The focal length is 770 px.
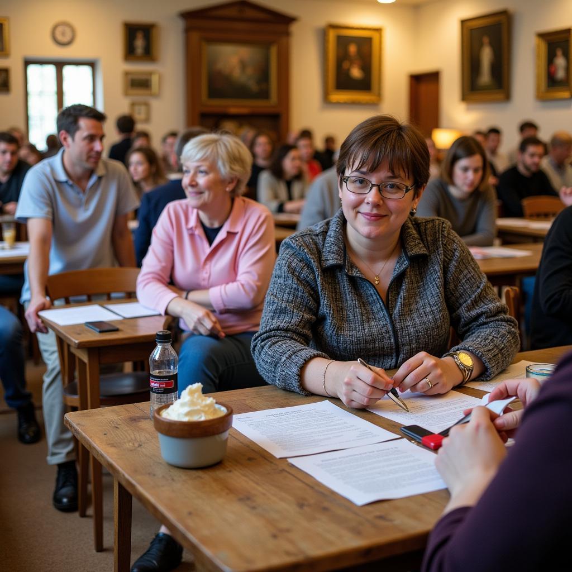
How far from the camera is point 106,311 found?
2924 millimetres

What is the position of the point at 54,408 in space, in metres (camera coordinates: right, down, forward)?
(-0.95, 0.50, 3.17)

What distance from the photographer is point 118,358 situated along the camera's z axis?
2.60m

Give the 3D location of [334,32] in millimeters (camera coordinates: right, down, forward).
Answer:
(778, -4079, 12383)

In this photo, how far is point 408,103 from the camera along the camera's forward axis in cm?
1331

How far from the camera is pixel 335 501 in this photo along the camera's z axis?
1.19 metres

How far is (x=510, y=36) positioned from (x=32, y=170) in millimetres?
9254

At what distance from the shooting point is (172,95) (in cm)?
1161

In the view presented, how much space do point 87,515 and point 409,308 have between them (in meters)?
1.67

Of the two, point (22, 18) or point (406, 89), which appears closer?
point (22, 18)

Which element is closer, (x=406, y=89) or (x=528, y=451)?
(x=528, y=451)

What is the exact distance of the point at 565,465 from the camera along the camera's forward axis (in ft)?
2.65

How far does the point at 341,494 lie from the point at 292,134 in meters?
10.4

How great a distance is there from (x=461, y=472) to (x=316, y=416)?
19.0 inches

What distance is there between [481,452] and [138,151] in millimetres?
5310

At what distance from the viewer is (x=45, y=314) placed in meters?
2.90

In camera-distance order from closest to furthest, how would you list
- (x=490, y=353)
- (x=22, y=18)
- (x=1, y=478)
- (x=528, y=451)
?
(x=528, y=451) < (x=490, y=353) < (x=1, y=478) < (x=22, y=18)

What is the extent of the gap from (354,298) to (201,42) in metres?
10.3

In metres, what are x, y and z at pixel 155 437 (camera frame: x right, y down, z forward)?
(-0.25, 0.29, 1.49)

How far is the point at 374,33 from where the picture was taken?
41.7 ft

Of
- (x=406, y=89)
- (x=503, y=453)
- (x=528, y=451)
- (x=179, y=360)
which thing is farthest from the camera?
(x=406, y=89)

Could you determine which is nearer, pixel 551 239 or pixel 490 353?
pixel 490 353

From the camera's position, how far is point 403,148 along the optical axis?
6.33ft
